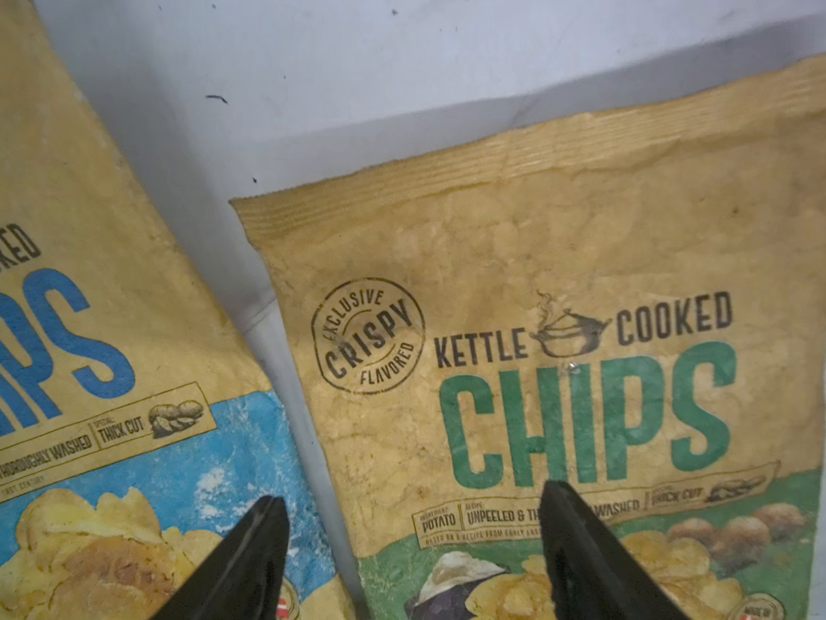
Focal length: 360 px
Query: how far ahead of the gripper tips is the tan chips bag @ <555, 294> along its axis
Result: Approximately 5.1 cm
Query: Which way and how far, horizontally and vertically, to line the fingers up with the tan chips bag @ <555, 294>?
Result: 5.8 cm to the right / 3.4 cm up
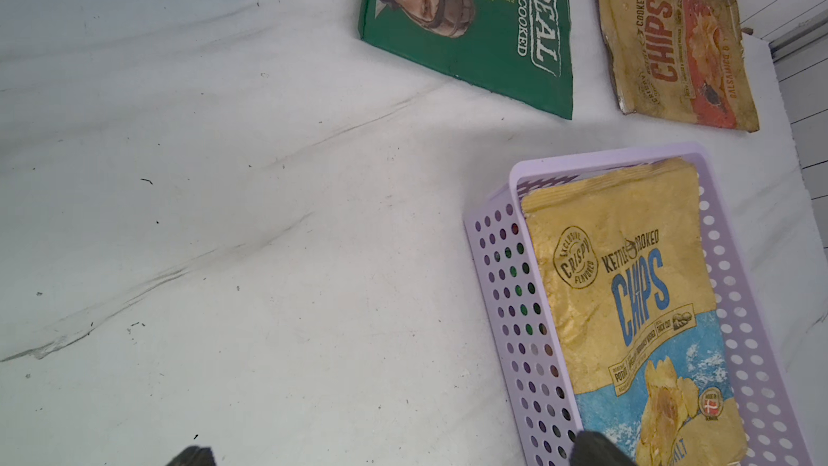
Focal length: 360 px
Query: how far ahead of the gripper tips is the green bag @ <463, 2> along its axis
Result: Approximately 39.0 cm
Query: Which way and how far, horizontally and vertically, to line the fingers up with the green bag @ <463, 2>?
Result: 10.2 cm to the right / 14.1 cm up
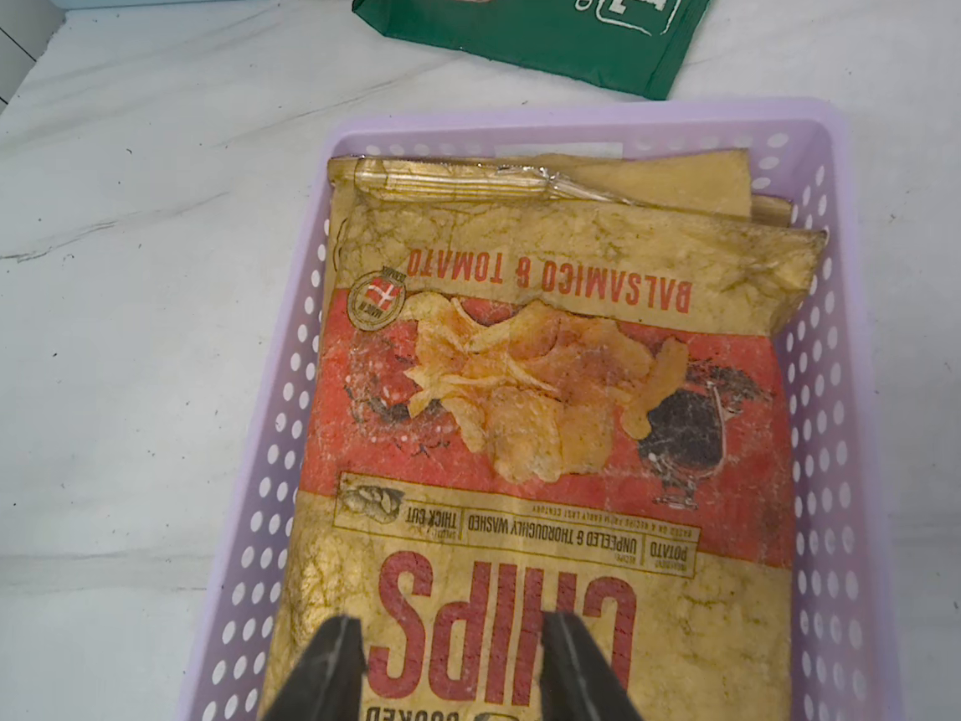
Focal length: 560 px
Query: how far ahead of the gripper tips is the basket @ <848, 719> along its axis
Result: Approximately 5.8 cm
Query: Which way and how far, horizontally and vertically, to line the fingers up with the basket @ <848, 719>?
Result: 13.9 cm to the right / 11.7 cm down
